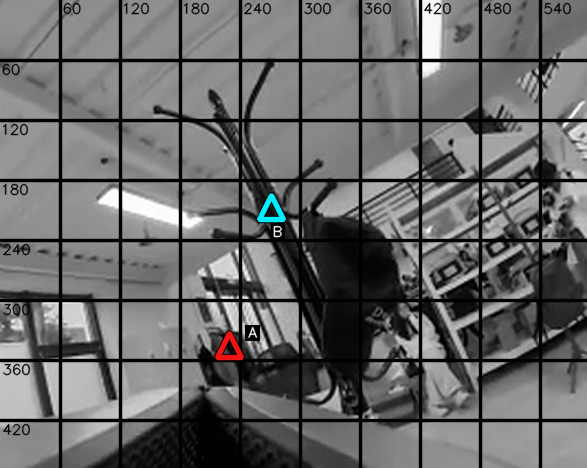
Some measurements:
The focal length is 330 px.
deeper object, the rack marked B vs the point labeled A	point labeled A
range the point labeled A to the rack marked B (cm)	449
